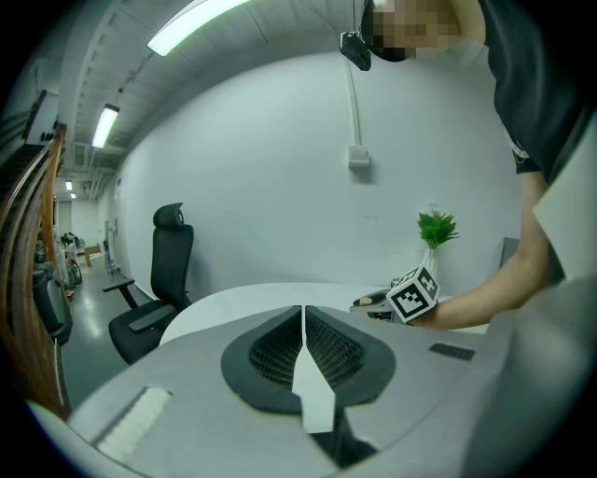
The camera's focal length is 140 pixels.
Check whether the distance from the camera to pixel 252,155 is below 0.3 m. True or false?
False
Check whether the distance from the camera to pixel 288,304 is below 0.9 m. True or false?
True
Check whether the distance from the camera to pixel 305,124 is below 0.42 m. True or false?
False
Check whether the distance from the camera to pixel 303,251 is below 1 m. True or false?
True
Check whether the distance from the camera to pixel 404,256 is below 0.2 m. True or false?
False
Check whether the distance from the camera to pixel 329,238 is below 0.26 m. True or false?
False
